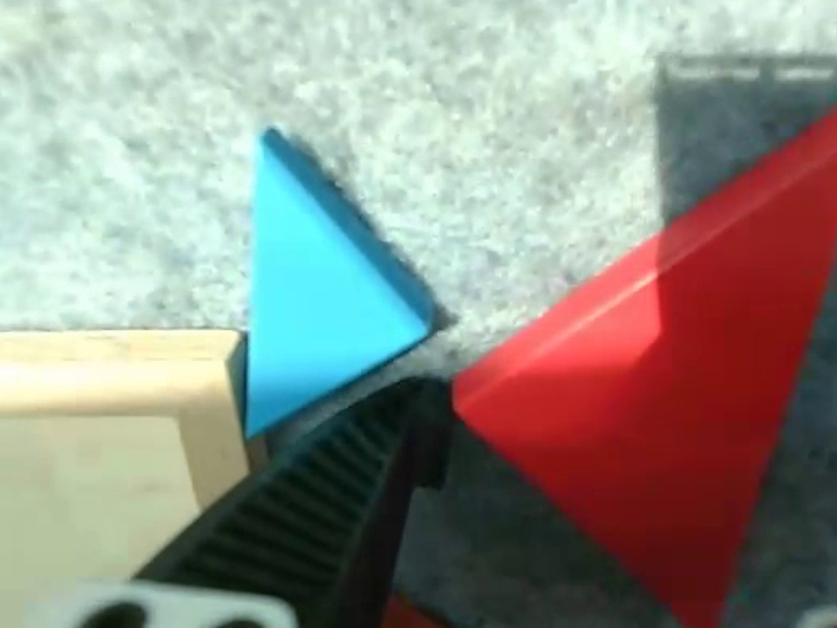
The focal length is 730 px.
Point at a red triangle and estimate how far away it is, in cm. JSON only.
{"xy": [638, 402], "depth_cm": 10.7}
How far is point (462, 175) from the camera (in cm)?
10.1
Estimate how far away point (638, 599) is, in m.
0.14
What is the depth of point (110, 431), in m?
0.12
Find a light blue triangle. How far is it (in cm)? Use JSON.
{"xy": [337, 308], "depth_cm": 9.9}
